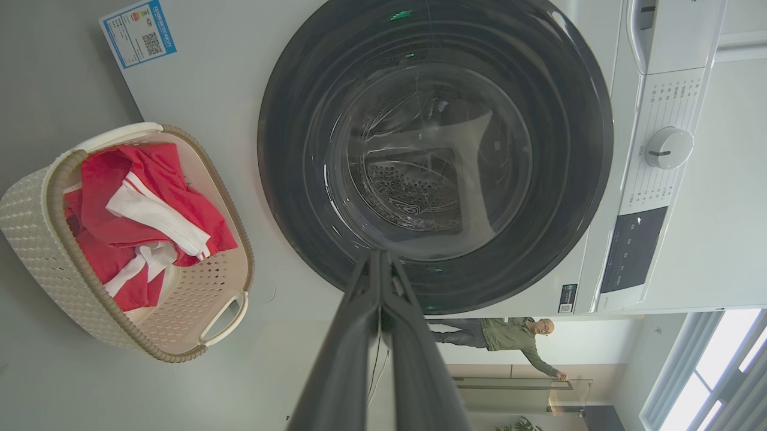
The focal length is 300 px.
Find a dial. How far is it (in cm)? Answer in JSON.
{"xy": [669, 145], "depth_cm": 29.7}
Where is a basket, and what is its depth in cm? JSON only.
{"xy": [163, 330], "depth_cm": 36.5}
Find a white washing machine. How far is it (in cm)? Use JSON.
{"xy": [467, 111], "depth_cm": 33.9}
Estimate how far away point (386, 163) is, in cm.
38.6
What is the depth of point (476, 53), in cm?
29.4
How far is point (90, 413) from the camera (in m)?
0.356
